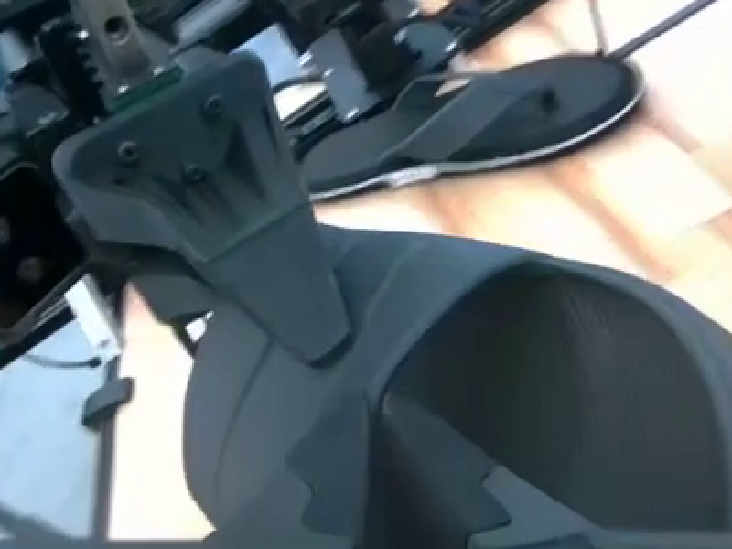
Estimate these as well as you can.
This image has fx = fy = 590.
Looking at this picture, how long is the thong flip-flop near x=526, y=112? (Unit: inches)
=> About 11.3 in
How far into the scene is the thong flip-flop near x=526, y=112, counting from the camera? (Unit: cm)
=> About 42.1 cm
